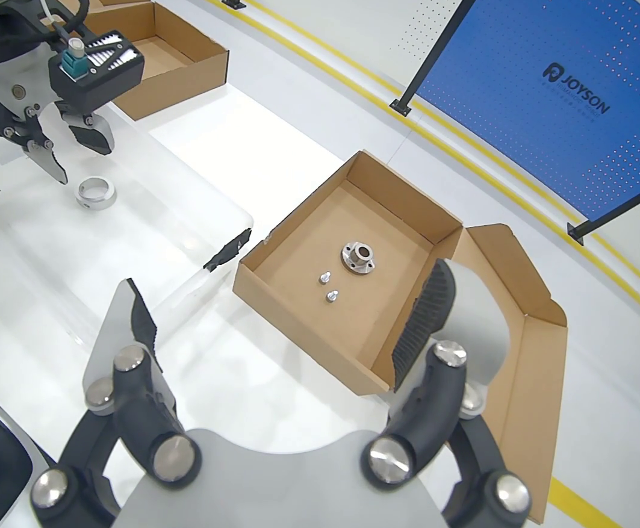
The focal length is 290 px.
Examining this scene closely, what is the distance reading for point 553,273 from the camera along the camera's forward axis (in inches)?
66.15

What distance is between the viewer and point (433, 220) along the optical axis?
51.2cm

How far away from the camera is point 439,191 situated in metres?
1.636

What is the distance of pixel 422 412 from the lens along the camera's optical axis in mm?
71

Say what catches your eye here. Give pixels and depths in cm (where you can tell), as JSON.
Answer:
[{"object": "black clip", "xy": [226, 249], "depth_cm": 28.6}, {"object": "clear plastic tray", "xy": [189, 198]}, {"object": "silver ring", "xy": [94, 191]}, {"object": "flanged metal hub", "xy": [359, 256], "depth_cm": 44.1}]

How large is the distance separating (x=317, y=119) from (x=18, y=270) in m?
1.521

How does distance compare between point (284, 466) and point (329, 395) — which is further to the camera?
point (329, 395)

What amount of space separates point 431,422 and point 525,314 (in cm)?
57.3

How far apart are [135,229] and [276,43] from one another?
1.962 m

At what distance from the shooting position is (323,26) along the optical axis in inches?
67.23

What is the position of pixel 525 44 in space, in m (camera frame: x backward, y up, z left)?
(-1.410, 1.099, -1.043)

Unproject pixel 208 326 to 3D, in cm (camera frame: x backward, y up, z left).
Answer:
(-33.8, -7.8, 13.4)

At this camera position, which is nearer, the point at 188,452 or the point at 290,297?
the point at 188,452

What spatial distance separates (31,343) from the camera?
26.4cm

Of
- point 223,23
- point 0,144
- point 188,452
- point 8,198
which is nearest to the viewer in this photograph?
point 188,452

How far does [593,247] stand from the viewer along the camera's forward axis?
6.332 feet

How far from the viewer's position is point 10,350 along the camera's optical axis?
254 millimetres

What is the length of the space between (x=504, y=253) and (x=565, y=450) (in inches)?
48.59
